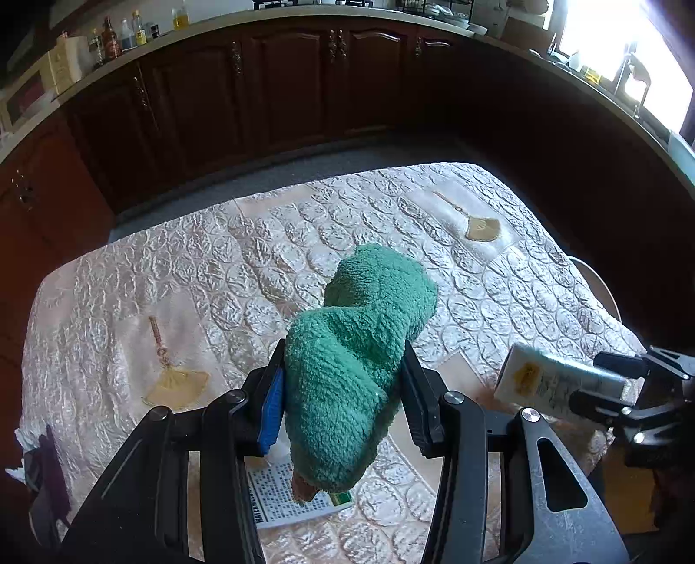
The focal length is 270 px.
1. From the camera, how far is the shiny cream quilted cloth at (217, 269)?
25.9 centimeters
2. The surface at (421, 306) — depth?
11.8 centimeters
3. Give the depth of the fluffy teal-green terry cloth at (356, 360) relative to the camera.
9.8 centimeters
